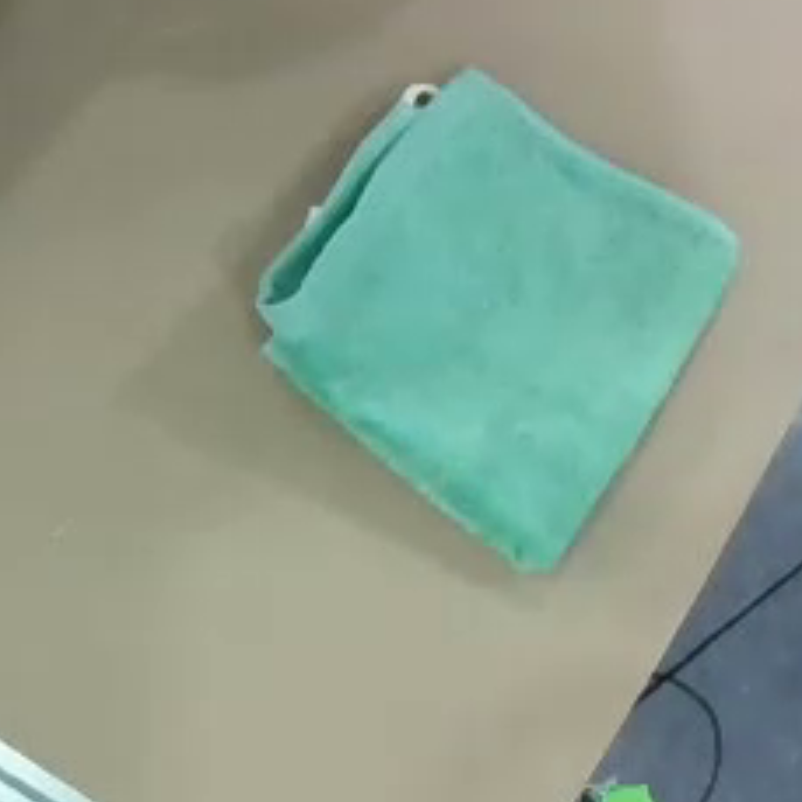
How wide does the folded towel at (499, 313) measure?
~7 in.

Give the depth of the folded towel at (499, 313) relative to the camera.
~22 in.

